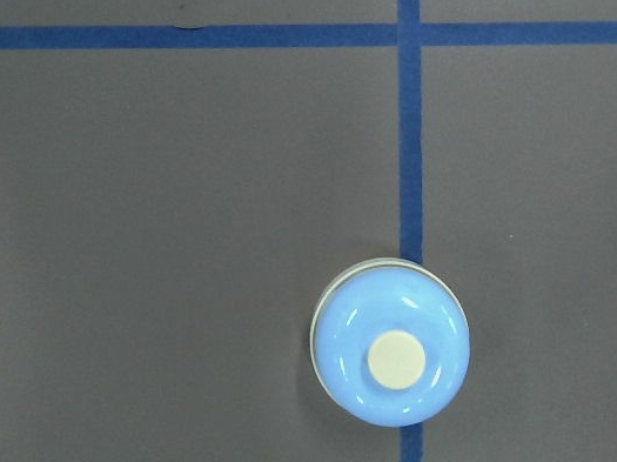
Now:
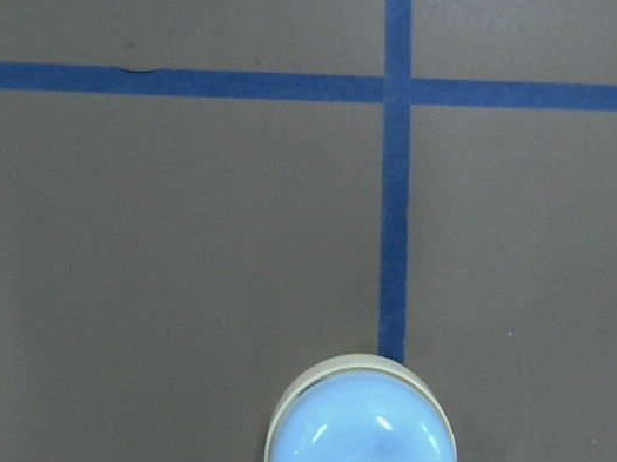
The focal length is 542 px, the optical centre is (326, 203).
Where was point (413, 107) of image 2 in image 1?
[422, 48]
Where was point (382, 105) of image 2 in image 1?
[396, 47]
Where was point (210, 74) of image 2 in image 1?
[250, 28]
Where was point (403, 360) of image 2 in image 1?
[422, 260]
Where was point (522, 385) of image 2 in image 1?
[523, 278]
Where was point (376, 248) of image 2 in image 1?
[396, 169]
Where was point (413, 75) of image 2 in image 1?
[421, 21]
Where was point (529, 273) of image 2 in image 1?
[526, 185]
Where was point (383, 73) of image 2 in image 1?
[396, 20]
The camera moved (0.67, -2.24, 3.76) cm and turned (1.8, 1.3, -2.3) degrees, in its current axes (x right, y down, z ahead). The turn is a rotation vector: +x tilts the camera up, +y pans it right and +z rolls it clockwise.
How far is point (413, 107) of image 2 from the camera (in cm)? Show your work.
In image 1: (422, 48)
Lens distortion: small
Corrected for the turn = (422, 48) rotated by (-1.8, -1.3, 2.3) degrees = (414, 70)
Shift in y = 70 - 107 = -37 px
Pixels from centre = 70 - 203 = -133 px
Depth = (focal length * move down - pixels from centre * move ahead) / shift = (542 * (-2.24) - (-133) * 3.76) / (-37) = (-1214.08 - (-500.08)) / (-37) = -714 / (-37) = 19.3 cm
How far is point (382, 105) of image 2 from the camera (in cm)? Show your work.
In image 1: (396, 47)
Lens distortion: small
Corrected for the turn = (396, 47) rotated by (-1.8, -1.3, 2.3) degrees = (389, 68)
Shift in y = 68 - 105 = -37 px
Pixels from centre = 68 - 203 = -135 px
Depth = (focal length * move down - pixels from centre * move ahead) / shift = (542 * (-2.24) - (-135) * 3.76) / (-37) = (-1214.08 - (-507.6)) / (-37) = -706.48 / (-37) = 19.1 cm
